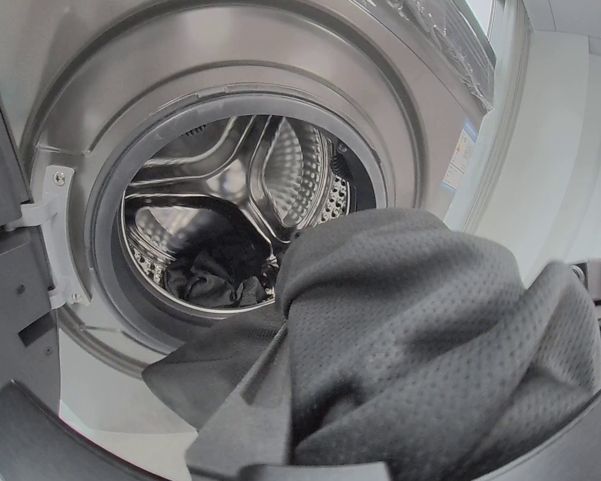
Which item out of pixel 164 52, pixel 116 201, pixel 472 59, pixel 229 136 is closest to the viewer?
pixel 164 52

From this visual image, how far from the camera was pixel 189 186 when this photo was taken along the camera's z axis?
408 mm

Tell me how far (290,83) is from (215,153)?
0.974 ft

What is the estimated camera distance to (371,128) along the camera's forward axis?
19.2 centimetres

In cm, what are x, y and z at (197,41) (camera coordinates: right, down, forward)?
(-7.2, -13.0, 10.3)

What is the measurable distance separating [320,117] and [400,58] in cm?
10.2

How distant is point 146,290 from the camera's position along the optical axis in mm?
240

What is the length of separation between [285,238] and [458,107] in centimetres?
48.1

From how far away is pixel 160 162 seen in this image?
365mm

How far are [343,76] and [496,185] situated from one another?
2.34 meters

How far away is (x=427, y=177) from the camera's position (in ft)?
0.82

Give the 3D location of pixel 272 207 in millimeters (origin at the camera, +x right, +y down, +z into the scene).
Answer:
(-66, -78, 516)

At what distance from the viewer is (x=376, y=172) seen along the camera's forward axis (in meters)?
0.21

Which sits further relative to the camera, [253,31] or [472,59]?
[472,59]

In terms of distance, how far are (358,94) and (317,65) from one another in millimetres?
48

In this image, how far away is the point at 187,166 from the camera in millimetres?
386

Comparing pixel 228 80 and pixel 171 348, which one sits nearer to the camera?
pixel 228 80

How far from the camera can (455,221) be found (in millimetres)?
1512

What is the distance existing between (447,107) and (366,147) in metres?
0.13

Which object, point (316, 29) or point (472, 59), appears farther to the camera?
point (472, 59)

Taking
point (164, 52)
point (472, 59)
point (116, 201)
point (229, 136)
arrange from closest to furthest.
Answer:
point (164, 52), point (116, 201), point (472, 59), point (229, 136)

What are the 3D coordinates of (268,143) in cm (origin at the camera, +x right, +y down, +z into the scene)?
(-7.0, -20.2, 42.9)

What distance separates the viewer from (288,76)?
13.9 cm
